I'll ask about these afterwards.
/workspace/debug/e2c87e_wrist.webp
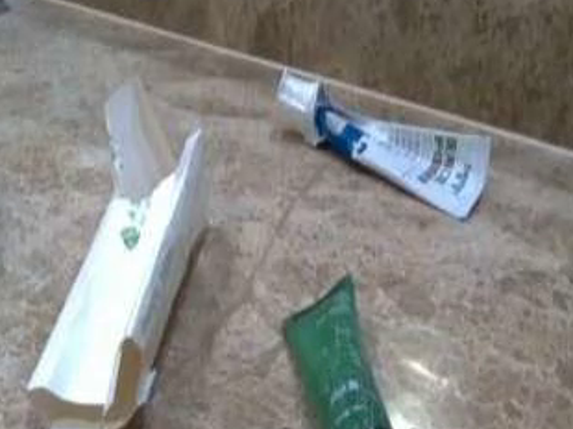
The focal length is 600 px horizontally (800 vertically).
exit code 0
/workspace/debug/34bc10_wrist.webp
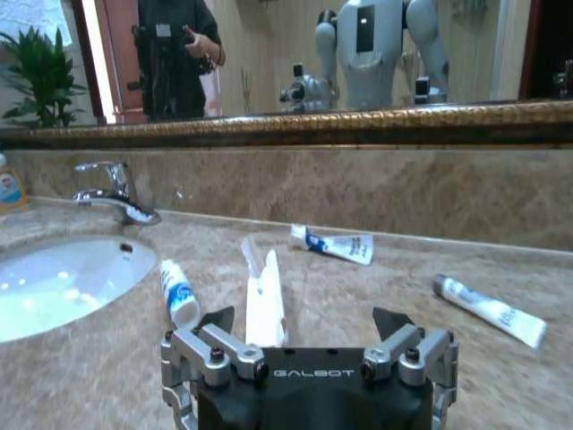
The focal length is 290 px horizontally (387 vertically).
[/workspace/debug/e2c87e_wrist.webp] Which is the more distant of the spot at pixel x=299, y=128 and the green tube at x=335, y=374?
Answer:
spot at pixel x=299, y=128
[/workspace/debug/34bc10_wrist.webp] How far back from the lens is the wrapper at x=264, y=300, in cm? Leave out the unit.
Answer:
36.7
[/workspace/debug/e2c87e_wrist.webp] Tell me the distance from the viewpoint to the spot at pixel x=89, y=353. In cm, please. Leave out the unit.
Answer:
24.5
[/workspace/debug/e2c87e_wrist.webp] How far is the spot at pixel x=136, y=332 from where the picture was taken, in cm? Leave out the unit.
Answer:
22.3
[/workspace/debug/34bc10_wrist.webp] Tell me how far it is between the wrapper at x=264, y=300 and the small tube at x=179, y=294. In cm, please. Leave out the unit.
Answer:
11.0
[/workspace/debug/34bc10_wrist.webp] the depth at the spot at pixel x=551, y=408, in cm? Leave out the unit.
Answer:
25.6
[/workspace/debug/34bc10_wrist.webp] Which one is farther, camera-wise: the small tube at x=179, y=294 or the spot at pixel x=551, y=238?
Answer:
spot at pixel x=551, y=238
